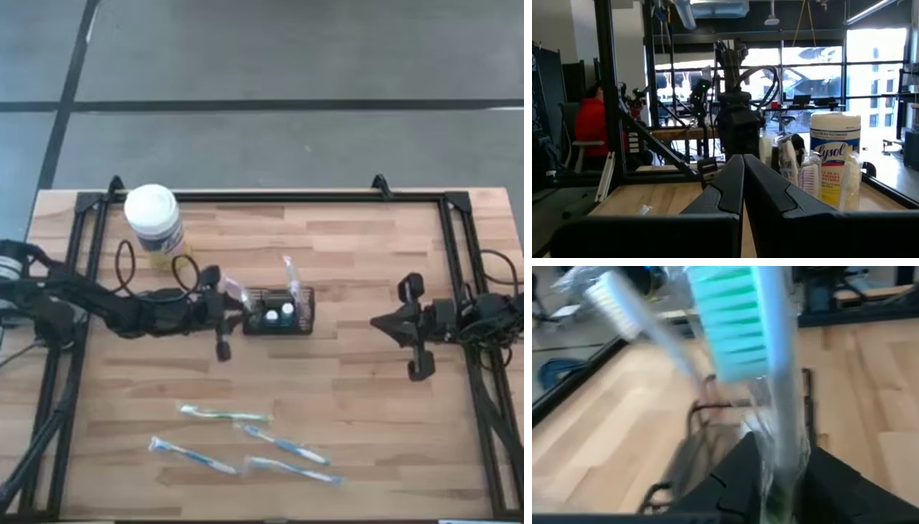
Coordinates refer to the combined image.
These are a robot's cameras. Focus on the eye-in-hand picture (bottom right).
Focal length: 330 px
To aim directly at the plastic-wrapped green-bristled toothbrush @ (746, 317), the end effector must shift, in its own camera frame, up.
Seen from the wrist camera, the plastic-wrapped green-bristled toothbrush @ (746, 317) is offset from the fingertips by 0.01 metres left.
